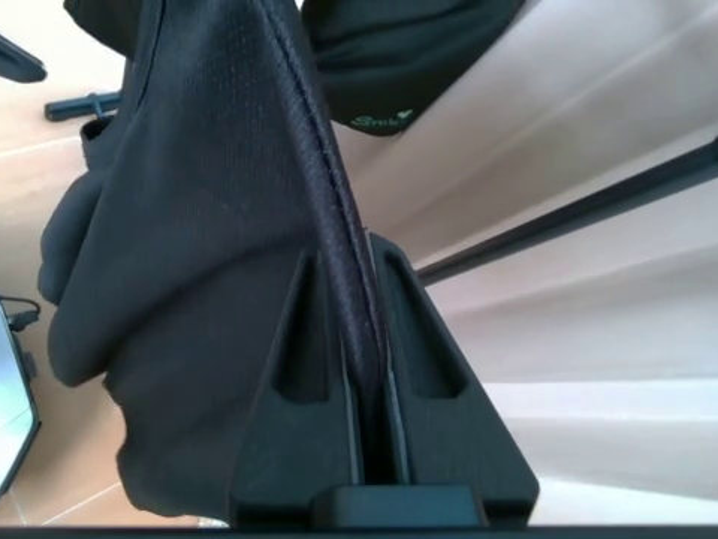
Compute the depth difference, pixel [27, 183] minus pixel [654, 410]. Write numbers in words. Answer: Forty centimetres.
Compute the depth difference, pixel [106, 439] minus pixel [623, 169]. Write numbers in words. Answer: Forty-five centimetres.
Compute the depth difference, pixel [51, 165] minus pixel [642, 375]. Write numbers in words. Answer: Forty-three centimetres.
Estimate how far pixel [705, 120] lies from pixel [654, 410] in the physical scene. Write numbers in words. Answer: Thirty-five centimetres.
